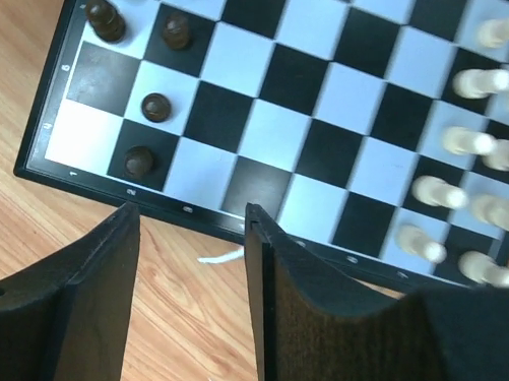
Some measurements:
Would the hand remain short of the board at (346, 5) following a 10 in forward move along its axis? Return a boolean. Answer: False
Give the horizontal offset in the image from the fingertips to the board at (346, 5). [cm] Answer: right: 7.9
